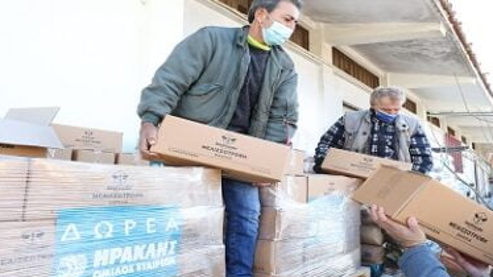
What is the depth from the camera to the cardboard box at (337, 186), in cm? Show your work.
Edge pixels: (307, 182), (360, 182)
Physical size across the view: about 32.6 cm
Size in the image = 360 - 307 = 53 px
Focal length: about 450 px
Depth = focal length * physical size / size in the image = 450 * 32.6 / 53 = 276.8 cm
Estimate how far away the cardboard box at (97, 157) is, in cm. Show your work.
Edge pixels: (72, 154), (116, 158)
Physical size across the view: about 28.9 cm
Size in the image = sqrt((116 - 72)^2 + (158 - 154)^2) = 44 px
Depth = focal length * physical size / size in the image = 450 * 28.9 / 44 = 295.6 cm
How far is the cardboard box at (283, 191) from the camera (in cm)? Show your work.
Edge pixels: (260, 194), (307, 187)
Physical size across the view: about 24.6 cm
Size in the image = sqrt((307 - 260)^2 + (194 - 187)^2) = 48 px
Depth = focal length * physical size / size in the image = 450 * 24.6 / 48 = 230.6 cm
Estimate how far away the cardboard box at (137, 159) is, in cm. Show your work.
Edge pixels: (115, 161), (156, 162)
Physical size across the view: about 29.6 cm
Size in the image = sqrt((156 - 115)^2 + (162 - 161)^2) = 41 px
Depth = focal length * physical size / size in the image = 450 * 29.6 / 41 = 324.9 cm
